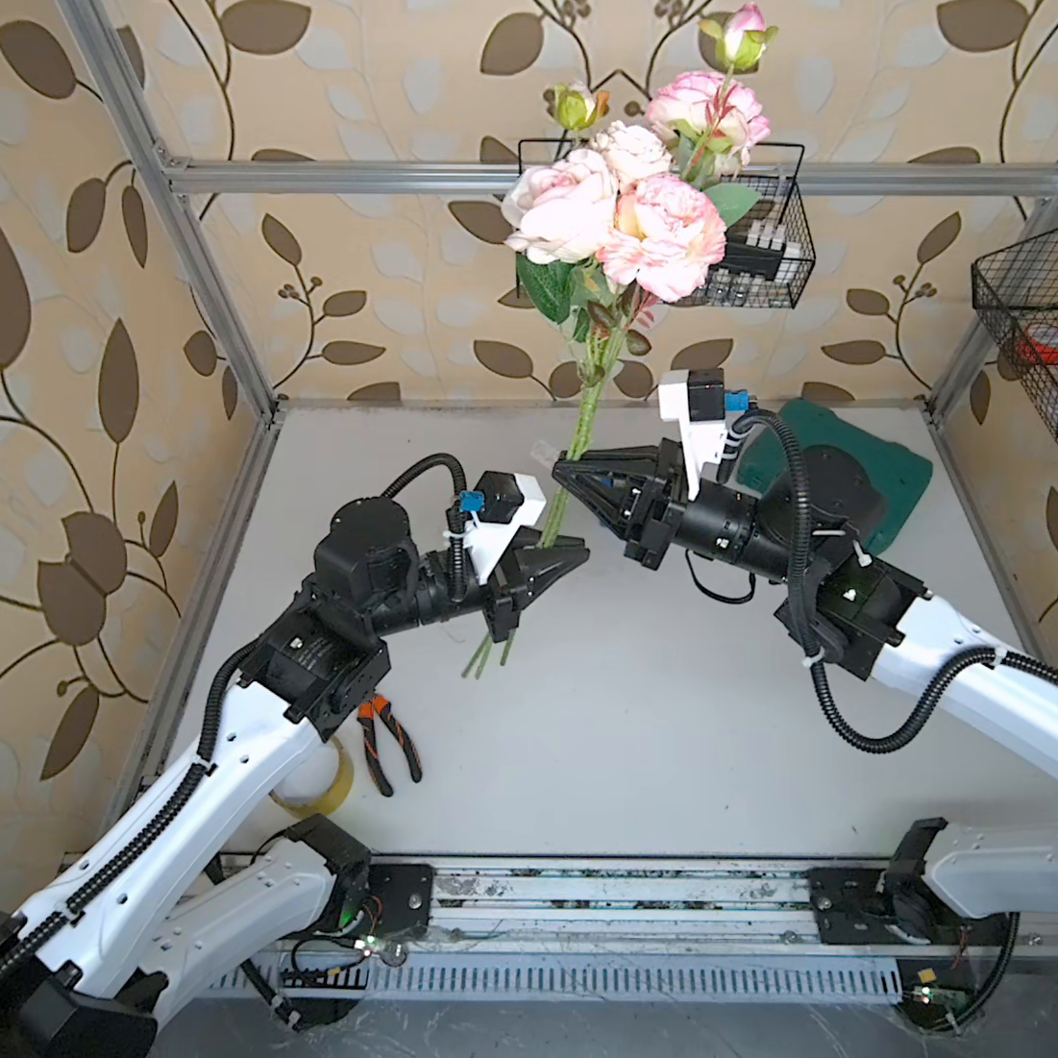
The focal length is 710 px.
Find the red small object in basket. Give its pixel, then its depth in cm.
(1027, 348), 83.5 cm
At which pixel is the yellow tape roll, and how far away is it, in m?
(333, 798), 0.805 m
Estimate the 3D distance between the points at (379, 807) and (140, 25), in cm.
94.6
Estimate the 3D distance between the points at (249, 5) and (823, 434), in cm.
96.9
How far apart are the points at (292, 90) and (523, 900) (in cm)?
97.8
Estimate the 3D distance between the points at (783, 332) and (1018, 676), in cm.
77.7
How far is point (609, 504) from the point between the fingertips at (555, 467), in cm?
5.4
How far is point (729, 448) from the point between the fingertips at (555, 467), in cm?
13.6
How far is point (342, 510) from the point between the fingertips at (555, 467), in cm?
16.6
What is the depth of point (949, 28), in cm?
81.2
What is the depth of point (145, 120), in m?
0.88
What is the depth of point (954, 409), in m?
1.23
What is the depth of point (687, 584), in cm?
59.5
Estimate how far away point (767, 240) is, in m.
0.83
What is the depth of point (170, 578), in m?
0.98
